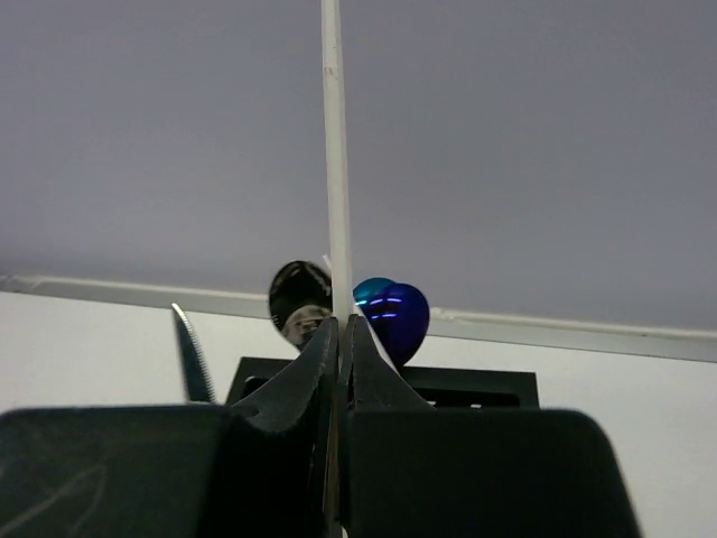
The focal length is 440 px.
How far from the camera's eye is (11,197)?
48.2 centimetres

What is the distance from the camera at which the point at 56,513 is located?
29mm

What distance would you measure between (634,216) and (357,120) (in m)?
0.220

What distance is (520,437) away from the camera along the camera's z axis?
0.032 meters

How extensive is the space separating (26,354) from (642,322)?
0.648m

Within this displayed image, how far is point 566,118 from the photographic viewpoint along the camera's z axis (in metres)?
0.287

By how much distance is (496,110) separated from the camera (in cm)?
29.4

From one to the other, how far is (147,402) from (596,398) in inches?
16.26

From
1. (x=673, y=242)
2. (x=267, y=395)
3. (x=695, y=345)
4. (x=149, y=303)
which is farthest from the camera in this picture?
(x=149, y=303)

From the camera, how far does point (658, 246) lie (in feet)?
1.136

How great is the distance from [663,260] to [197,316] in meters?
0.455

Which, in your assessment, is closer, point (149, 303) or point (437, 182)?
point (437, 182)

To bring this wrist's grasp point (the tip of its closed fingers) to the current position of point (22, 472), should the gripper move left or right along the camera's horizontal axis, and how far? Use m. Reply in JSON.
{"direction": "left", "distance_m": 0.019}

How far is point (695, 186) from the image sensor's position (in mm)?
302

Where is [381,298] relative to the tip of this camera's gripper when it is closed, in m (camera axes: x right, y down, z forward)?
(0.017, -0.004, 0.103)

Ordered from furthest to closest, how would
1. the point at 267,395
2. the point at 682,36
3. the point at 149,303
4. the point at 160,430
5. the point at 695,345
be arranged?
the point at 149,303
the point at 695,345
the point at 682,36
the point at 267,395
the point at 160,430

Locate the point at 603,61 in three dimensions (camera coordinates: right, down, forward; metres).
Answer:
(0.142, -0.124, 0.256)

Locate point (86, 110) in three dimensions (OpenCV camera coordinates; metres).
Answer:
(-0.231, -0.136, 0.369)

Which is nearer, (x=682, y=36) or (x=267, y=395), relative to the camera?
(x=267, y=395)

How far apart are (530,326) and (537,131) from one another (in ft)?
0.692

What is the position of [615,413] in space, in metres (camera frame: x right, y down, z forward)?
(0.210, 0.116, 0.362)

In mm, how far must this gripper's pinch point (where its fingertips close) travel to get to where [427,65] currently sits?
206

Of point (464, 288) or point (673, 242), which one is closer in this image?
point (673, 242)

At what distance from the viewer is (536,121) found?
11.54 inches

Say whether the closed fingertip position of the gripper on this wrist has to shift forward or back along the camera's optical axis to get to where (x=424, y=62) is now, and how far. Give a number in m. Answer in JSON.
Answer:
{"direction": "forward", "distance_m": 0.131}

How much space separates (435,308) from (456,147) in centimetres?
19.4

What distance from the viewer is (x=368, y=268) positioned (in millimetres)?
443
